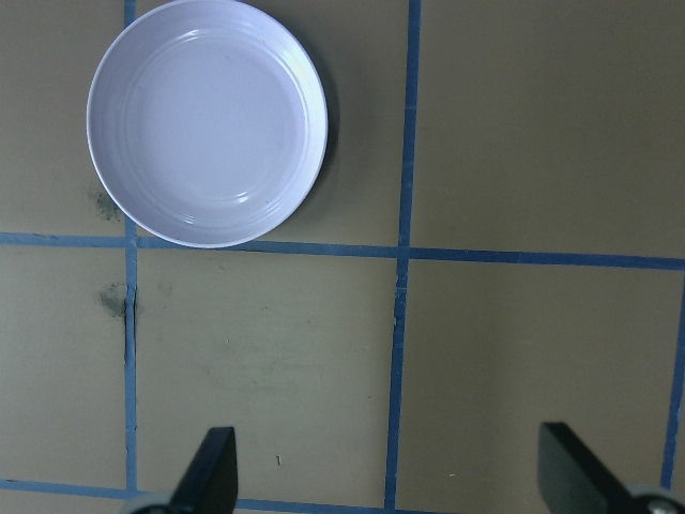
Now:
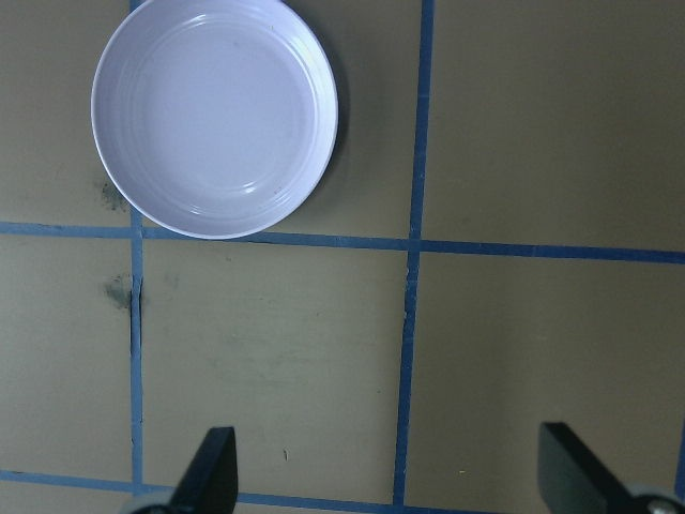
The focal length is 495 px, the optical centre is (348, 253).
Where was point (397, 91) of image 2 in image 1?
[385, 103]
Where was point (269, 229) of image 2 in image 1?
[261, 238]
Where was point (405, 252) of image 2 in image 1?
[394, 259]
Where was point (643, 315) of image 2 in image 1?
[627, 319]
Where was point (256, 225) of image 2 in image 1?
[248, 234]
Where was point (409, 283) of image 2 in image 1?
[398, 289]
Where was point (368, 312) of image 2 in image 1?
[359, 318]
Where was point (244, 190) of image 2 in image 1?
[237, 199]
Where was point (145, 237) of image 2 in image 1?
[139, 246]
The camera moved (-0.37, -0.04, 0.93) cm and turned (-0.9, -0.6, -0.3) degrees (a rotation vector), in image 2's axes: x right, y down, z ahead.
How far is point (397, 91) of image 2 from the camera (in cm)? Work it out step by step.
In image 1: (385, 103)
Lens distortion: small
Corrected for the turn = (385, 103) rotated by (0.9, 0.6, 0.3) degrees = (391, 95)
Shift in x = 391 - 397 = -6 px, too small to triangulate
Depth by eye ≈ 40.2 cm
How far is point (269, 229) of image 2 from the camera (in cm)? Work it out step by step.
In image 1: (261, 238)
Lens distortion: small
Corrected for the turn = (261, 238) rotated by (0.9, 0.6, 0.3) degrees = (266, 230)
Shift in x = 266 - 269 = -3 px, too small to triangulate
Depth by eye ≈ 42.2 cm
